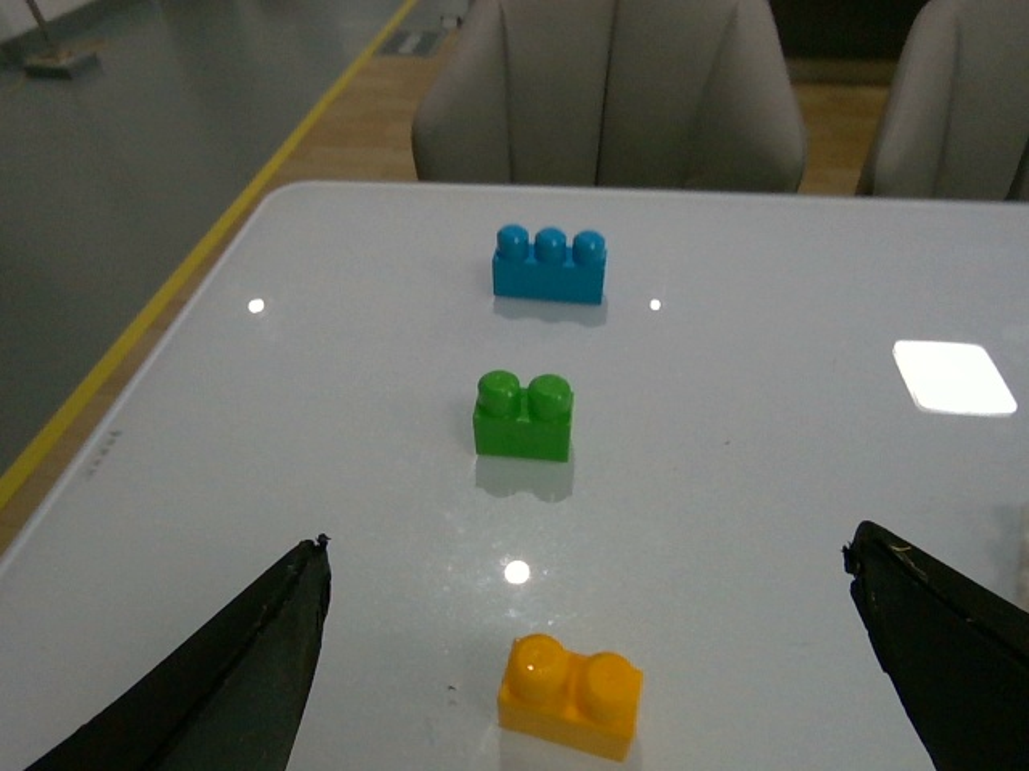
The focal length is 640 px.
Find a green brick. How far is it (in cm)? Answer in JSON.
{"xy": [520, 421], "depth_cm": 42.2}
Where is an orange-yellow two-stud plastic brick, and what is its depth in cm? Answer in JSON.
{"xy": [573, 699], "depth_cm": 29.0}
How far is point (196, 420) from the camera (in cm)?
48.8
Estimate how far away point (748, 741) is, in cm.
31.9
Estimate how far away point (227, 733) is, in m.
0.07
